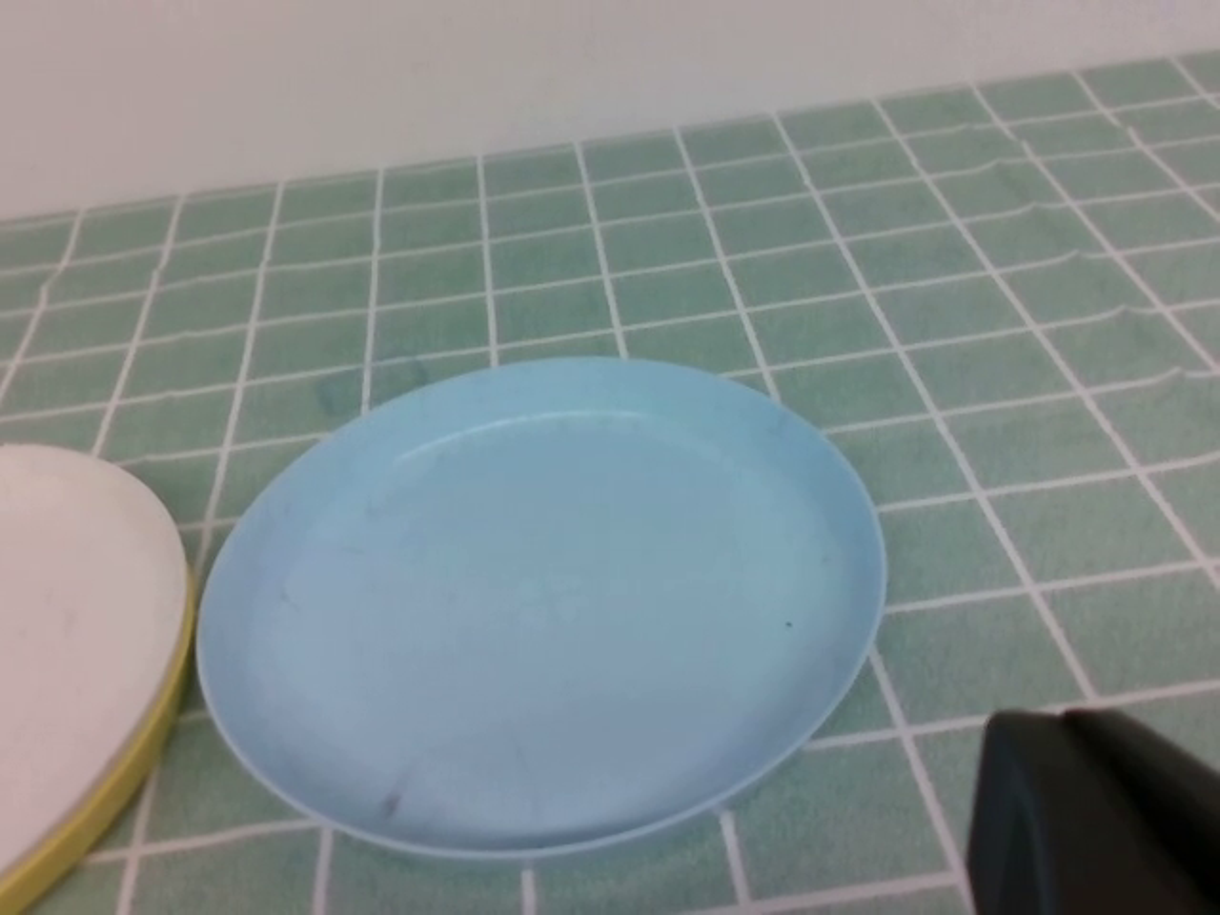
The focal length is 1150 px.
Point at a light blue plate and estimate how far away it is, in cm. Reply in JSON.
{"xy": [544, 603], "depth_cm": 33.4}
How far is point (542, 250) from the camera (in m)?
0.474
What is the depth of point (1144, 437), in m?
0.367
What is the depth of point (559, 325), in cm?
43.6
